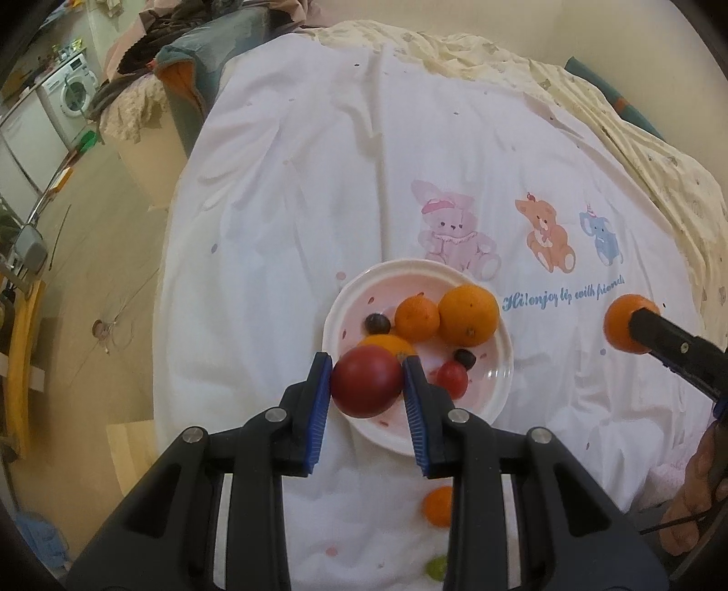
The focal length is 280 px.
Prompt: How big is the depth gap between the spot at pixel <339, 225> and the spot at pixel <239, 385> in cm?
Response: 10.4 centimetres

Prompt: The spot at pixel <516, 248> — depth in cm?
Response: 34.0 centimetres

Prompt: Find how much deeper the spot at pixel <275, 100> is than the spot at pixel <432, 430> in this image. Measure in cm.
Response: 30.2 centimetres

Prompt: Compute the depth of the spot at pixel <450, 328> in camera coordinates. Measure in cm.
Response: 26.0 centimetres

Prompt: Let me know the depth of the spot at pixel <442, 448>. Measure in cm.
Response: 6.8 centimetres

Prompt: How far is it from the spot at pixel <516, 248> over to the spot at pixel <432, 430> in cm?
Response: 34.0 centimetres

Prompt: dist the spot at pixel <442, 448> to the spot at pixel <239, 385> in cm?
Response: 19.6 centimetres

